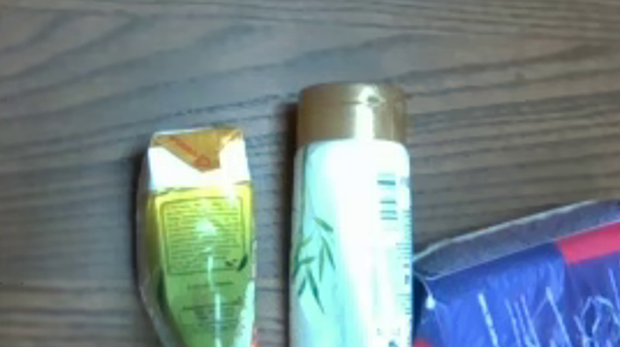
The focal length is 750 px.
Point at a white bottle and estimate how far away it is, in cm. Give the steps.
Position in the image: (350, 281)
Opposite edges: (292, 330), (410, 330)
Size in the image = 410 - 292 = 118 px
Real size ≈ 5.1 cm
Depth = focal length × real size / size in the image = 750 × 5.1 / 118 = 32.4 cm
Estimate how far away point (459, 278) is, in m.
0.312
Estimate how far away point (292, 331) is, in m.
0.334
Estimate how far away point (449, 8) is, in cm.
37.3
